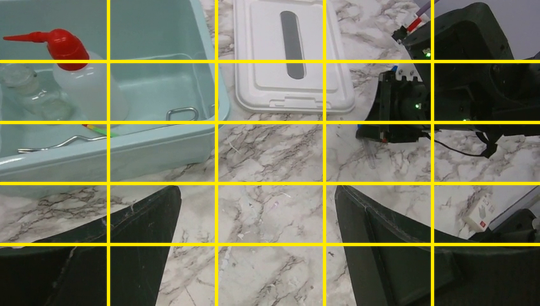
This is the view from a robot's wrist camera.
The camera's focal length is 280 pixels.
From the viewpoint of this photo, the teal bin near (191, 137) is 280 mm away.
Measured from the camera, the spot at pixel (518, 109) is 240 mm away.
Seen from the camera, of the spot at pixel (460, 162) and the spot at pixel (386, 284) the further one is the spot at pixel (460, 162).
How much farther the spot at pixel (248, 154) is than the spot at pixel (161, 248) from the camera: 311 mm.
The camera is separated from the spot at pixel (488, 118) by 274 mm.
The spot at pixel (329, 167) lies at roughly 447 mm from the camera.
